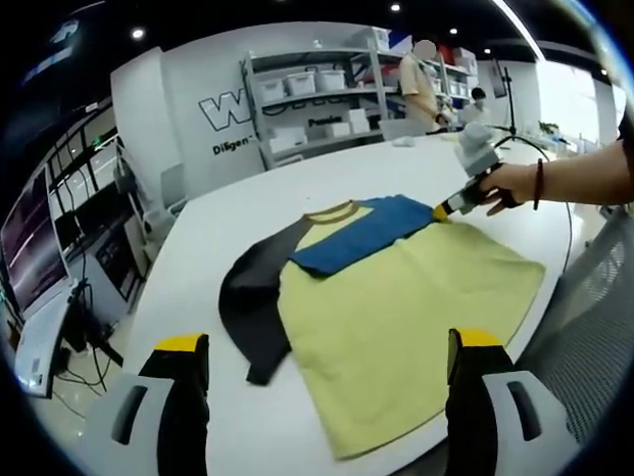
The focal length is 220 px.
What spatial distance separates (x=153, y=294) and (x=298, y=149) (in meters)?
2.008

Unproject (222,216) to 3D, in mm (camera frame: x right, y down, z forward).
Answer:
(-306, -70, 649)

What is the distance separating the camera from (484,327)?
0.175 m

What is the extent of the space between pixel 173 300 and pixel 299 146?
6.706ft

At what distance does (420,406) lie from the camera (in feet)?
0.439

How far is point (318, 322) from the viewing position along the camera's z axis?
9.76 inches

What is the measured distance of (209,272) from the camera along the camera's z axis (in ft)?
1.277

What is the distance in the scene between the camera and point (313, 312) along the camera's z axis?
26.3cm

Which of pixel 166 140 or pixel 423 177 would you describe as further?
pixel 166 140

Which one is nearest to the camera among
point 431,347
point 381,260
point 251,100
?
point 431,347

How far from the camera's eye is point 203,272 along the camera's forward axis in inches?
15.44

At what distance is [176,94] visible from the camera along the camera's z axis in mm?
1735

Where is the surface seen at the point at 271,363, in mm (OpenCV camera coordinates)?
(-52, 139, 209)

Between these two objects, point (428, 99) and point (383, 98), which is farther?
point (383, 98)

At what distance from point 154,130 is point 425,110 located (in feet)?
8.671

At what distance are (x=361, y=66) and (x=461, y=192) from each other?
3325 mm

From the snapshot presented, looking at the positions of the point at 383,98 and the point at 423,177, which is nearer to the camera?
the point at 423,177

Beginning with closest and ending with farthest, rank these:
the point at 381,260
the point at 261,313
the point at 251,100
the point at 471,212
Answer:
the point at 261,313
the point at 381,260
the point at 471,212
the point at 251,100

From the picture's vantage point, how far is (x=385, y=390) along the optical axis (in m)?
0.158

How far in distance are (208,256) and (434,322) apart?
0.445 meters

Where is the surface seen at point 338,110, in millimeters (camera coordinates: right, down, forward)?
(292, -1783, 2660)

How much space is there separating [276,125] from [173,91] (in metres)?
1.454

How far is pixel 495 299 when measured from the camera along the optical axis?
0.647ft
